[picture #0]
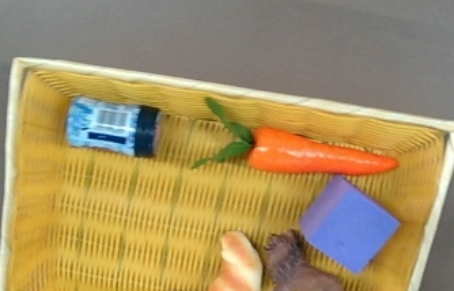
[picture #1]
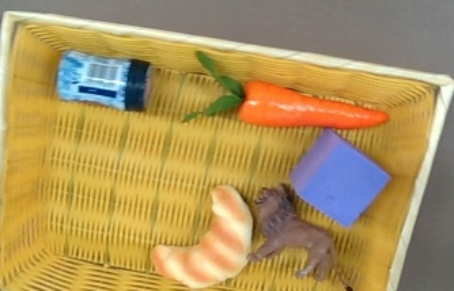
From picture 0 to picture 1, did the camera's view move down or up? Down
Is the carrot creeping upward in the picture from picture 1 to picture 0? No
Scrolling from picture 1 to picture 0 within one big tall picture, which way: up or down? Up
